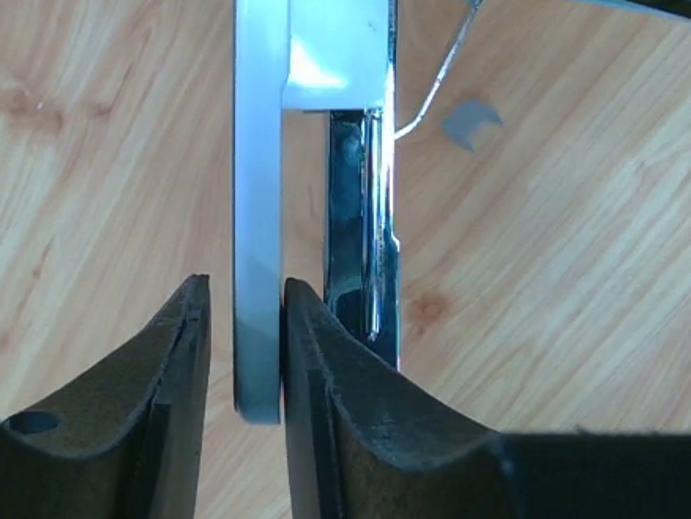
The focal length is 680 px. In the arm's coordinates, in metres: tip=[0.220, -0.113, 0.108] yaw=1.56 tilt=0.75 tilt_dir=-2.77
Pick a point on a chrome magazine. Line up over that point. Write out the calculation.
Chrome magazine: at (358, 235)
Where the gripper would land: (336, 205)
Gap right in the picture ≈ 0.026 m
Gap up in the picture ≈ 0.016 m (as if seen from straight overhead; perspective puts the point's pixel below the landing spot)
Picture right, in the arm's axes = (cos(yaw), sin(yaw)) = (cos(1.56), sin(1.56)) = (0.011, 1.000)
Picture up, in the arm's axes = (-sin(yaw), cos(yaw)) = (-1.000, 0.011)
Move = gap right × picture right + gap up × picture up = 0.026 × (0.011, 1.000) + 0.016 × (-1.000, 0.011) = (-0.016, 0.026) m
New position = tip + move = (0.220, -0.113) + (-0.016, 0.026) = (0.204, -0.087) m
Length of the move = √((-0.016)² + 0.026²) = 0.031 m
Lined up already (within 0.02 m)? 0.031 ≥ 0.02, so no
